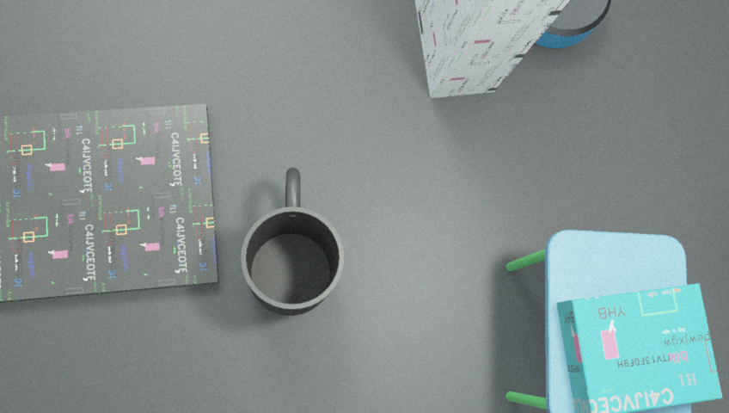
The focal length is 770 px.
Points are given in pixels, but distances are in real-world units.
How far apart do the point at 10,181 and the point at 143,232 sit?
107 mm

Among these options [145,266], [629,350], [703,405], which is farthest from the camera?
[703,405]

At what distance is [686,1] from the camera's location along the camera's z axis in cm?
68.5

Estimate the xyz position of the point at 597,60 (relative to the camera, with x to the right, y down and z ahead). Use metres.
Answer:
(0.201, -0.126, 0.665)

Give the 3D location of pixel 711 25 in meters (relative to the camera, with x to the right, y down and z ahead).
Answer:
(0.308, -0.161, 0.683)

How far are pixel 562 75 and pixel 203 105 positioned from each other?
303 mm

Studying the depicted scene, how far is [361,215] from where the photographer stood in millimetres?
618

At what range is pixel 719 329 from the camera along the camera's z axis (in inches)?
24.92

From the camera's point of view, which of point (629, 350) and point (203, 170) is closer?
point (629, 350)

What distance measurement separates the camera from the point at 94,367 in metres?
0.575

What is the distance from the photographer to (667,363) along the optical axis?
1.553 ft

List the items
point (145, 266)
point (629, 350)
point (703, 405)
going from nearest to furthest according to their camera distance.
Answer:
point (629, 350) < point (145, 266) < point (703, 405)

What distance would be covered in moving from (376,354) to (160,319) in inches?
6.60

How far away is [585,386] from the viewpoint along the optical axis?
0.469 meters

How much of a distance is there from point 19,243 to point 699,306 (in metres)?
0.477

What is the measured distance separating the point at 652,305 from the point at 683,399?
0.059m

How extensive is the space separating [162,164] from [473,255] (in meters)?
0.255

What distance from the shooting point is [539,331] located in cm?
61.6

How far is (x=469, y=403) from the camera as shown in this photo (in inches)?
23.62

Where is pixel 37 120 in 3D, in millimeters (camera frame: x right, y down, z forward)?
(-251, -66, 591)

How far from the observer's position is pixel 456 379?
60.2cm

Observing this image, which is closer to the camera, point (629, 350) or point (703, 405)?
point (629, 350)
